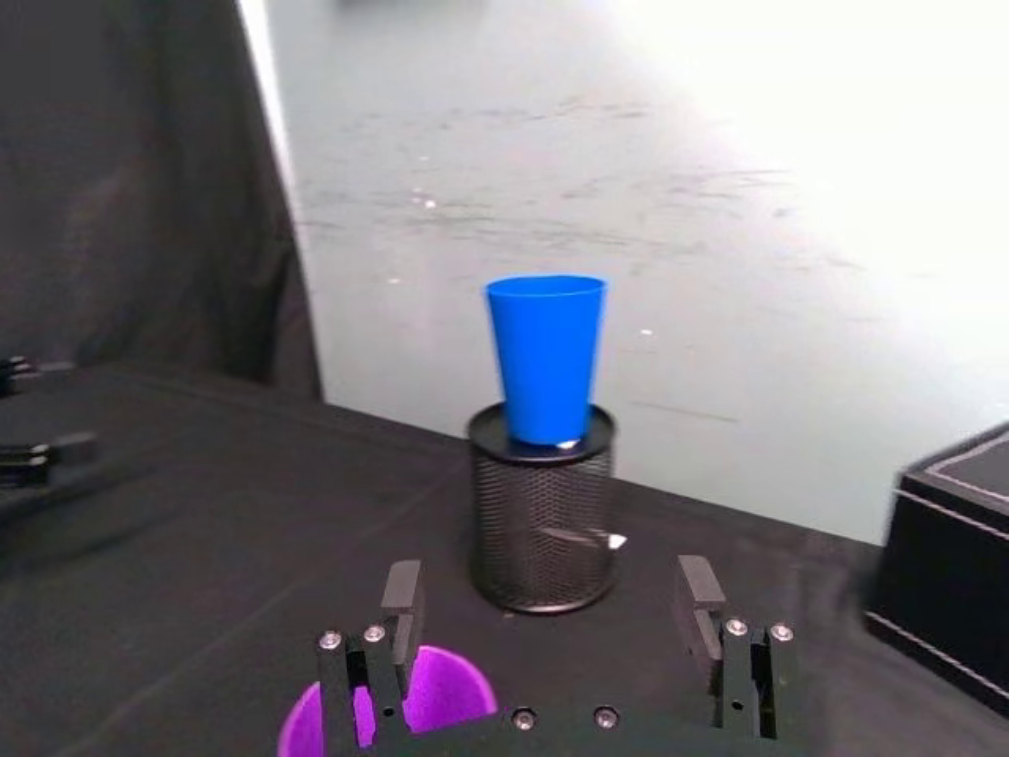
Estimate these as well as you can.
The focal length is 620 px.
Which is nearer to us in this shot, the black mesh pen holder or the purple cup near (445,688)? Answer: The purple cup
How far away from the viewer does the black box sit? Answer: ~28.8 centimetres
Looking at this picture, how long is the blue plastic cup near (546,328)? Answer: ~9.6 centimetres
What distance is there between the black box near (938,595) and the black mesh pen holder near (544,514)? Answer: ~18.8 centimetres
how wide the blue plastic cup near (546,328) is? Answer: ~4.9 centimetres
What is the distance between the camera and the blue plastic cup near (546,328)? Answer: ~30.3 centimetres
